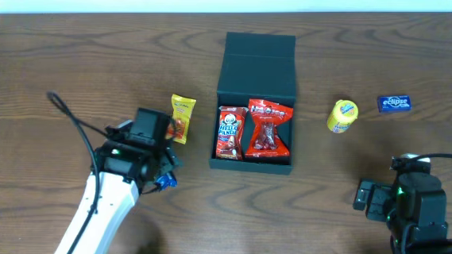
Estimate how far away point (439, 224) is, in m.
0.508
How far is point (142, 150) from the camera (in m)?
0.540
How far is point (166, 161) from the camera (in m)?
0.712
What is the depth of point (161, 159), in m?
0.711
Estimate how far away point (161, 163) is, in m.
0.710
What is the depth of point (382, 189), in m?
0.632
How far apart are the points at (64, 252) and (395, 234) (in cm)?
47.3
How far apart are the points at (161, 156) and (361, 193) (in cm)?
38.4
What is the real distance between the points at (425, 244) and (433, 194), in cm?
7.9
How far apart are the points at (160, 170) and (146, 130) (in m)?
0.142
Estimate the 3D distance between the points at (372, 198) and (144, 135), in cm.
40.7
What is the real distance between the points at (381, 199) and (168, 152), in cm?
41.1
